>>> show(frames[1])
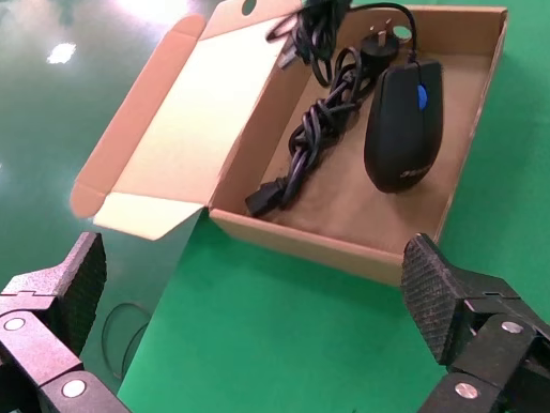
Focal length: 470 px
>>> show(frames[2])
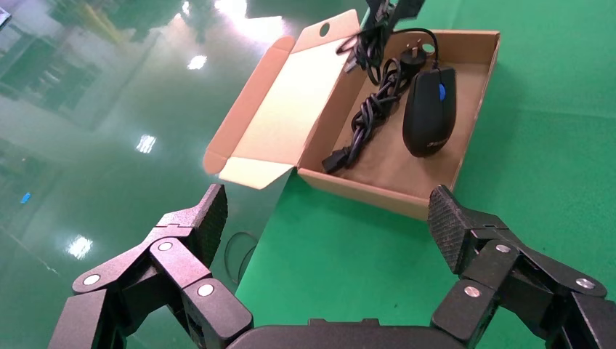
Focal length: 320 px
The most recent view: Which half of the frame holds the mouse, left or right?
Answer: right
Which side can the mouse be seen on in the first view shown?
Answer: right
